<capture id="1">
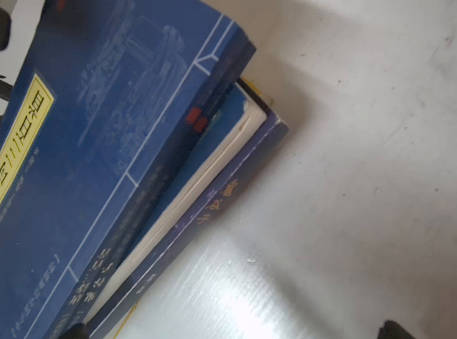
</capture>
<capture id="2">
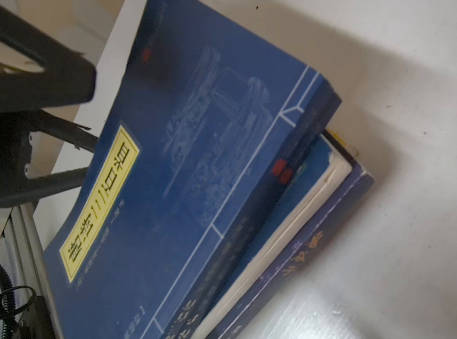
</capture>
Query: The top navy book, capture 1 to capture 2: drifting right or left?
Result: right
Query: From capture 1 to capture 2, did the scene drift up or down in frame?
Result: down
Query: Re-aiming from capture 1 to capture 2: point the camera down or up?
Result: up
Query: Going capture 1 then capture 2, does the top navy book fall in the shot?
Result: yes
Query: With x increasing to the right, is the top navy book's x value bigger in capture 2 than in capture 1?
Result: yes
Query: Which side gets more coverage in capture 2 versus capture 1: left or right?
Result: left
